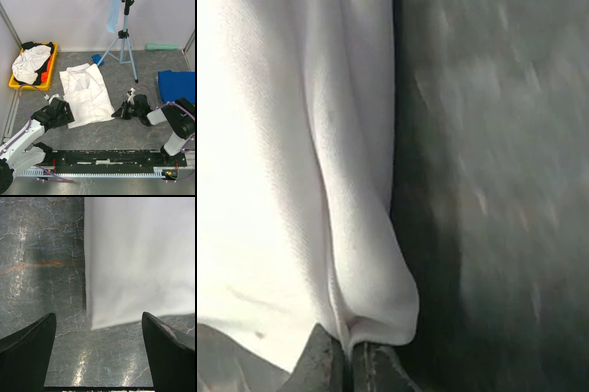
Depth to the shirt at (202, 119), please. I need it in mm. 143 millimetres
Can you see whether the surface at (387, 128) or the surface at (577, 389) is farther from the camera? The surface at (387, 128)
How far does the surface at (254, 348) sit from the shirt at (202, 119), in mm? 61 millimetres
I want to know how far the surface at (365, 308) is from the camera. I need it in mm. 128 millimetres
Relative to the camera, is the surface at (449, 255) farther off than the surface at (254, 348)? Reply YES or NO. NO
